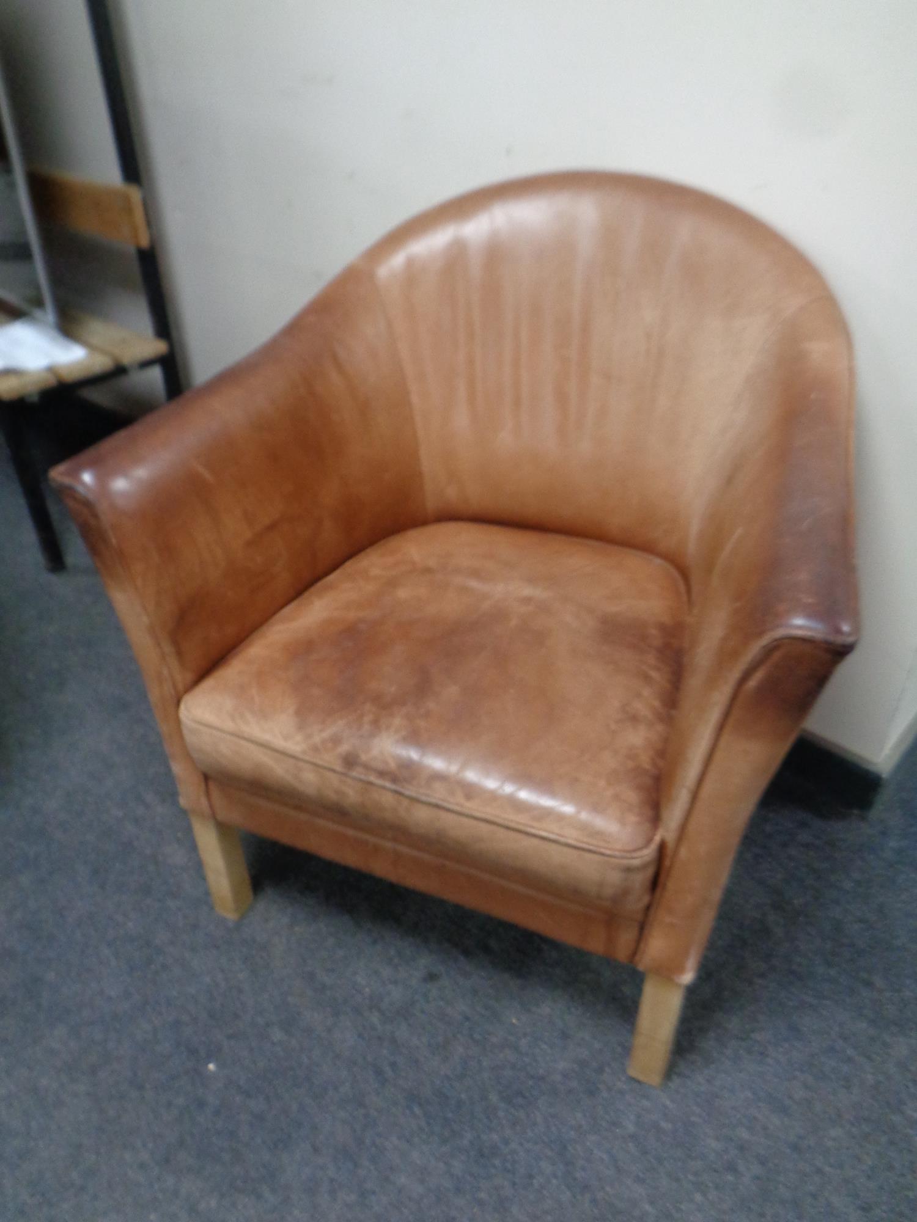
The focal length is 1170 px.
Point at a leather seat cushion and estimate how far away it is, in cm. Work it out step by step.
Location: (467, 705)
Opposite edges: (195, 687), (669, 720)
Span in pixels = sqrt((669 - 195)^2 + (720 - 687)^2) = 475 px
Physical span: about 47.8 cm
Depth = focal length * physical span / span in pixels = 1170 * 47.8 / 475 = 117.7 cm
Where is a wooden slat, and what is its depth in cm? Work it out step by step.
Location: (90, 206)
Opposite edges: (28, 183), (148, 226)
Span in pixels = sqrt((148 - 28)^2 + (226 - 183)^2) = 127 px
Physical span: about 21.4 cm
Depth = focal length * physical span / span in pixels = 1170 * 21.4 / 127 = 197.1 cm
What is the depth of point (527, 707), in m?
1.154
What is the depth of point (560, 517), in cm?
144.2
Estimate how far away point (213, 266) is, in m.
2.008
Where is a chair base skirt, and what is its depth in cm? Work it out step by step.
Location: (428, 871)
Opposite edges: (208, 790), (633, 944)
Span in pixels = sqrt((633 - 208)^2 + (944 - 790)^2) = 452 px
Physical span: about 46.9 cm
Depth = focal length * physical span / span in pixels = 1170 * 46.9 / 452 = 121.4 cm
